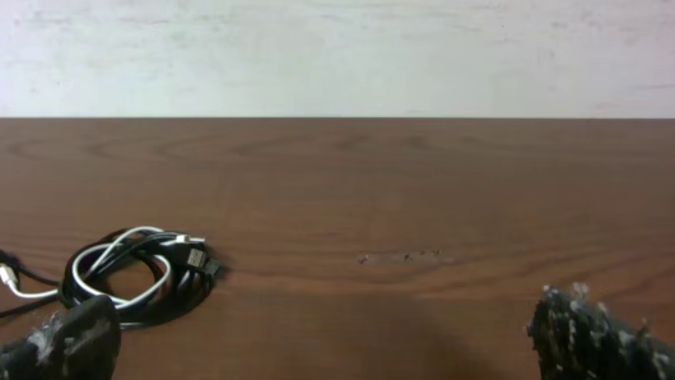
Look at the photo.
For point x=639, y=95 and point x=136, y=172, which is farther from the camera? point x=639, y=95
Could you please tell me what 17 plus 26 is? It's 43.
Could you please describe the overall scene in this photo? A brown wood-grain surface fills most of the view, with a pale, marked surface beyond it. A bundle of coiled cords lies on the left. Two dark, worn gripper fingers reach in from the lower corners.
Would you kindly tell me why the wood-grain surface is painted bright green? It isn't green; it's brown.
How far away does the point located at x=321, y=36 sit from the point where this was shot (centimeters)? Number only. 53.1
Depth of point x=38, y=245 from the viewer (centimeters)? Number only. 36.0
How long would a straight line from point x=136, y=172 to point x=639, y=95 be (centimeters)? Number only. 66.4
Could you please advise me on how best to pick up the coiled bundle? Grip the whole coil gently, without pulling the connectors.
